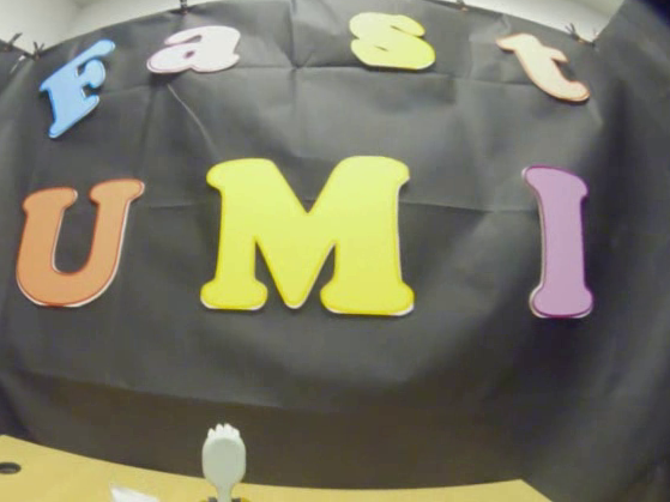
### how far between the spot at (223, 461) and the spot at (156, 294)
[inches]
23.5 inches

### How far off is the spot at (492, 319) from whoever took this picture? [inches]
23.8 inches

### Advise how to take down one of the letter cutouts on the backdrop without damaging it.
Peel it off slowly, supporting its edges.

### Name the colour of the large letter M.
Yellow.

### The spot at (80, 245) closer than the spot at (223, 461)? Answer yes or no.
no

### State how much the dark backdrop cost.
Can't tell the price from the photo.

